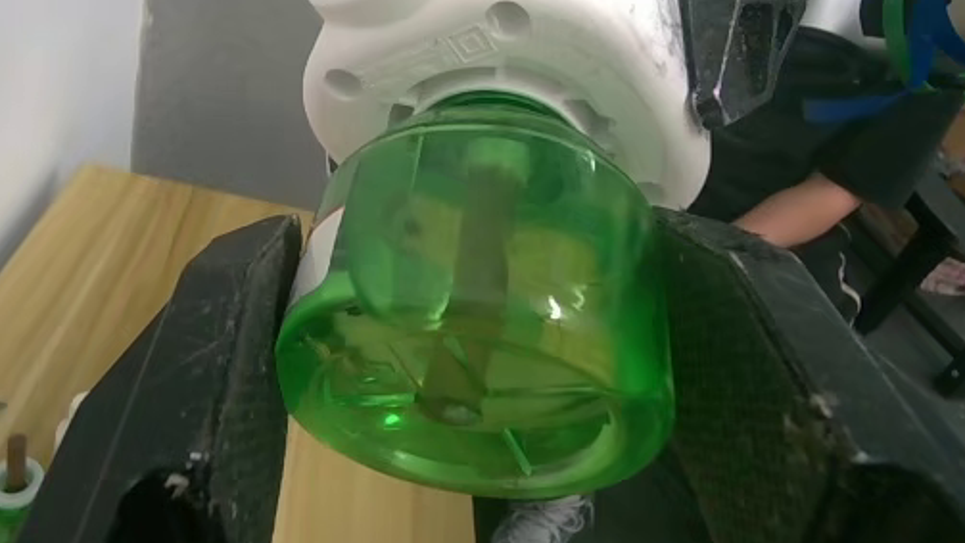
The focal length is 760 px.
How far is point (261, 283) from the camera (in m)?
0.079
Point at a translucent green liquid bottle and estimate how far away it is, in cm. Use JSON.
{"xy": [545, 298], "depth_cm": 7.4}
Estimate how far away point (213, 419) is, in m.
0.061
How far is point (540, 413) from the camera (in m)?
0.081
